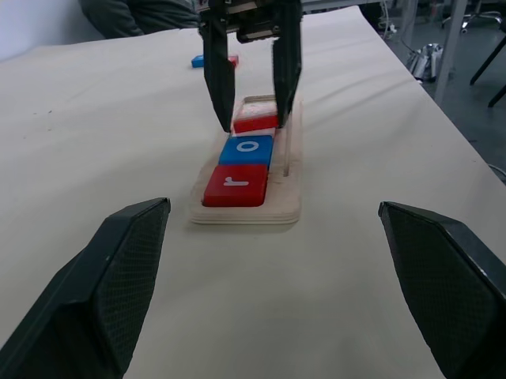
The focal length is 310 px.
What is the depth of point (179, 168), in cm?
23.8
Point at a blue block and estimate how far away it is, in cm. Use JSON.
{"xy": [241, 150], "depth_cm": 22.1}
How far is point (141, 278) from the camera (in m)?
0.076
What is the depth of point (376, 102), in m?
0.293
